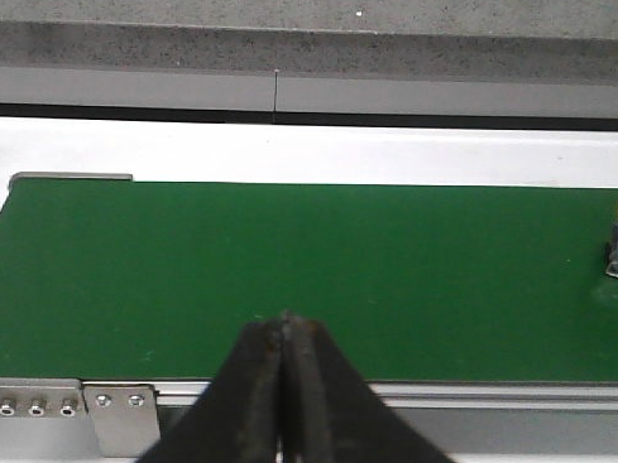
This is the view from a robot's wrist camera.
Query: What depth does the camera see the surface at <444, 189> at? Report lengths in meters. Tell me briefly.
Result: The camera is separated from the surface at <444, 189> by 0.414 meters.
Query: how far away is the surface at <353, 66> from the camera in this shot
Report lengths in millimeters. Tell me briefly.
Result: Looking through the camera, the surface at <353, 66> is about 533 millimeters away.
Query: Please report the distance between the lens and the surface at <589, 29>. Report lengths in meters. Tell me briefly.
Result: From the viewpoint of this photo, the surface at <589, 29> is 0.533 meters away.
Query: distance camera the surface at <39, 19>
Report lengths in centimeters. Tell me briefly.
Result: The depth of the surface at <39, 19> is 49.1 centimeters.
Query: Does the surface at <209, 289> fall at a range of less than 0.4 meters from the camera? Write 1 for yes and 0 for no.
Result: 1
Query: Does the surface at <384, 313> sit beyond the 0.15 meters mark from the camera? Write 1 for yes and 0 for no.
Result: 1
